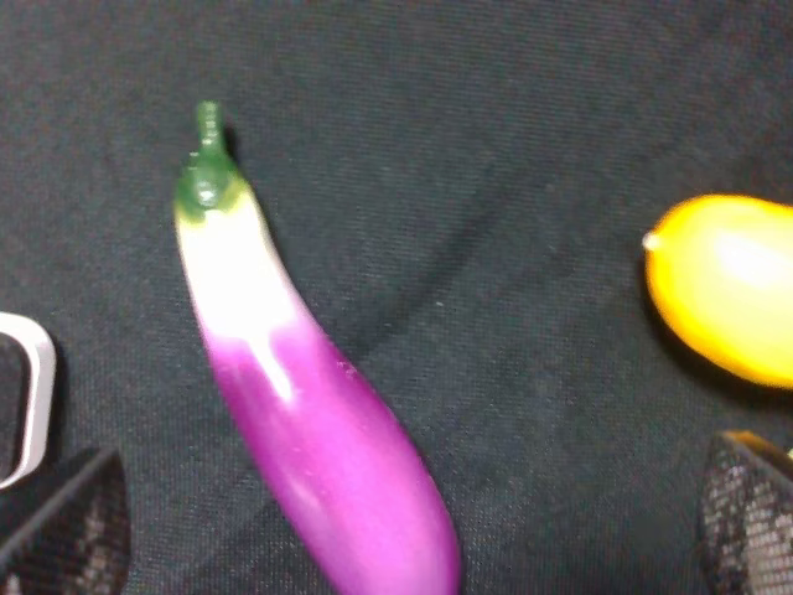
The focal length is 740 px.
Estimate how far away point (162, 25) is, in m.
0.26
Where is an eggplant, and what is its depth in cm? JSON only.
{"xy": [310, 434], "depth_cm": 23.7}
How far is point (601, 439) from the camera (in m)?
0.29
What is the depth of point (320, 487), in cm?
23.9
